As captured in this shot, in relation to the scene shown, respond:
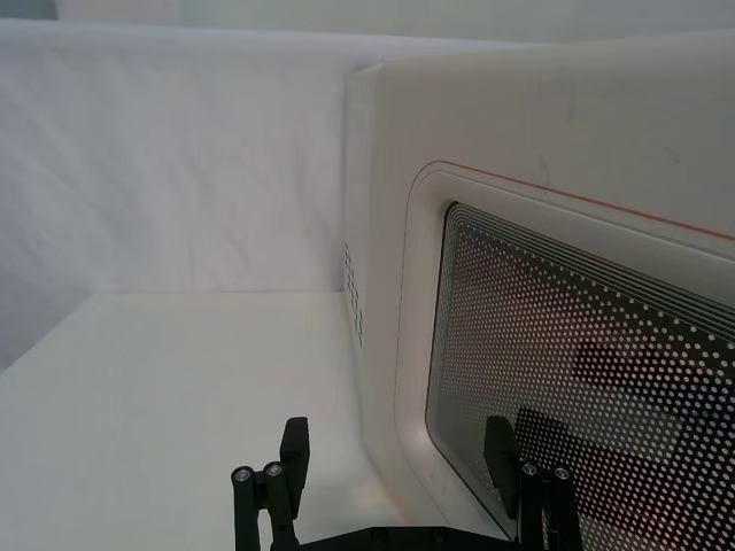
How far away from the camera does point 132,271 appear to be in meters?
0.544

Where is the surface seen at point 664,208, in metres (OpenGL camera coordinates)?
(0.066, 0.015, -0.101)

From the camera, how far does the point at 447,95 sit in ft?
0.569

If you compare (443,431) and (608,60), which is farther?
(443,431)

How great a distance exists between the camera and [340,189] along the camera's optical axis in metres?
0.530

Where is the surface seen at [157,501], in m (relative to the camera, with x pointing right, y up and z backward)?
(-0.141, -0.149, -0.298)

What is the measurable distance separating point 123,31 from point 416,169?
0.408 metres

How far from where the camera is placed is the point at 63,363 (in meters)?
0.417

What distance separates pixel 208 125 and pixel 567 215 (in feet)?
1.476

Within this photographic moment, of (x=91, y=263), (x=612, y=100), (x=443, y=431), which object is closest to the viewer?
(x=612, y=100)

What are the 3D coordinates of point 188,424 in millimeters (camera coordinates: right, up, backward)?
(-145, -119, -362)

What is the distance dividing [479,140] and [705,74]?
0.075 m

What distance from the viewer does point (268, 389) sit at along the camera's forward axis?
15.96 inches

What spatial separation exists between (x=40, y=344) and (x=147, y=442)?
0.635 feet

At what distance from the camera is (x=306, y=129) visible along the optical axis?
0.498m

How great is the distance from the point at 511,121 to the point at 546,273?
0.050m

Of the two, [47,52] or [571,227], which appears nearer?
[571,227]

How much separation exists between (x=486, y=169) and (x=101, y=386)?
0.385 meters

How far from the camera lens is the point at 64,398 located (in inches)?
14.76

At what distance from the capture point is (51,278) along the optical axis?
536mm

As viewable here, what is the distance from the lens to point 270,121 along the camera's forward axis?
490 millimetres

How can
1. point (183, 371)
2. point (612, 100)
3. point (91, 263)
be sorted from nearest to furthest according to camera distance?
point (612, 100)
point (183, 371)
point (91, 263)

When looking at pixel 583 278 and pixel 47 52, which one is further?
pixel 47 52
